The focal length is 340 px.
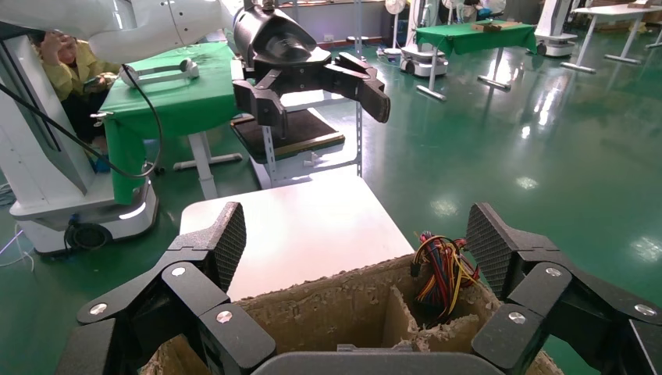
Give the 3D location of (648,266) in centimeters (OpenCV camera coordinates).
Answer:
(152.0, 36.4, 163.1)

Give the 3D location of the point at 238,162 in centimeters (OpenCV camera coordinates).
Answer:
(-73.2, -21.9, 261.9)

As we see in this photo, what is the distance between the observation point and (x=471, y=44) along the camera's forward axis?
3469mm

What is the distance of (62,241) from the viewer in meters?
1.815

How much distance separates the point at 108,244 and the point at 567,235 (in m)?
2.530

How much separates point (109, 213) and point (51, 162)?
0.359m

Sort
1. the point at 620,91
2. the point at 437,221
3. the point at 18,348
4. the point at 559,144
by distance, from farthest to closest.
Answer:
the point at 620,91 → the point at 559,144 → the point at 437,221 → the point at 18,348

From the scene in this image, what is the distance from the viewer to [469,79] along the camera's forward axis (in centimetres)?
426.6

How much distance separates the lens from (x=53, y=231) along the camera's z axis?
1.773m

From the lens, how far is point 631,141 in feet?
8.969

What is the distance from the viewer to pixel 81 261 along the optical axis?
179.4cm

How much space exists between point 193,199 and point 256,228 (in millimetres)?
1459

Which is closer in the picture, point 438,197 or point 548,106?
point 438,197

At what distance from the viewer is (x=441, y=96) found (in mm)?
3725

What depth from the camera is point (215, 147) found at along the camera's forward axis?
2842mm

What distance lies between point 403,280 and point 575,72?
17.134 ft

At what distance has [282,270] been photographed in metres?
0.832

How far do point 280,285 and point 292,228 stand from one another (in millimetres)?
206

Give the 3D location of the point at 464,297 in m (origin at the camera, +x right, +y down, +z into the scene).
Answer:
(0.174, 0.141, 0.452)

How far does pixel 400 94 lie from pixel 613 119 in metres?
2.012

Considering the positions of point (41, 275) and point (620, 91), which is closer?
point (41, 275)

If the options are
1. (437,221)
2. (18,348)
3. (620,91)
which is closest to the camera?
(18,348)

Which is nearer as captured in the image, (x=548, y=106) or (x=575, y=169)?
(x=575, y=169)
